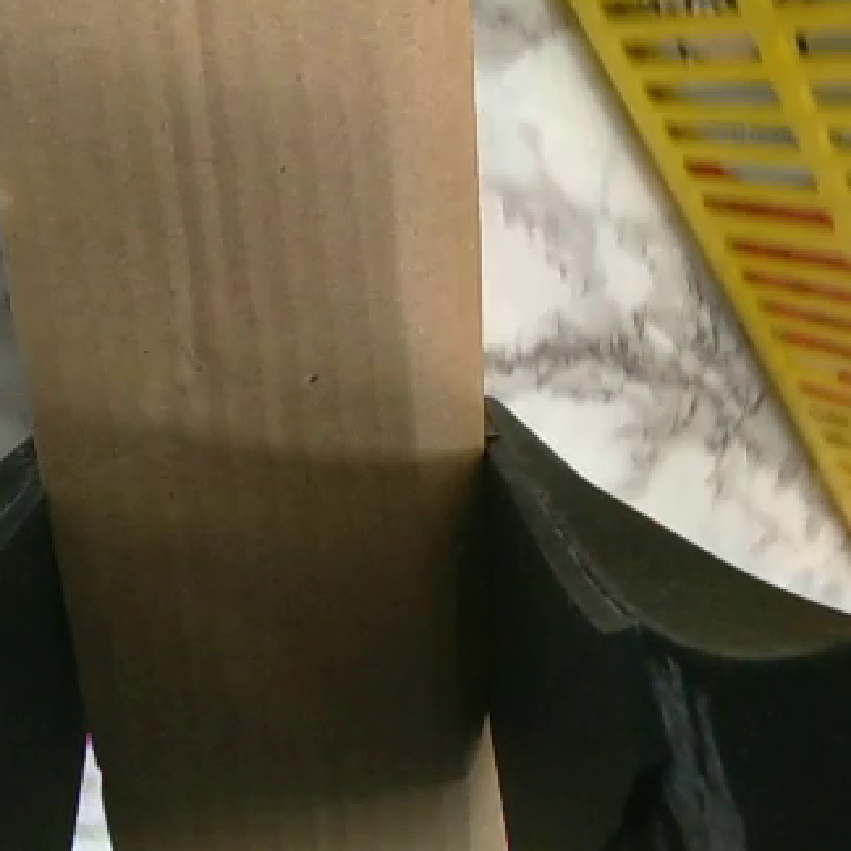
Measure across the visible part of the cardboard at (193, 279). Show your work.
Physical span ~ 4.8 cm
Edges: (13, 286), (478, 268)
Span in pixels = sqrt((478 - 13)**2 + (286 - 268)**2) = 465 px
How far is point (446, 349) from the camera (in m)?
0.11
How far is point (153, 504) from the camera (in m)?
0.11
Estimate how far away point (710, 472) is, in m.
0.36
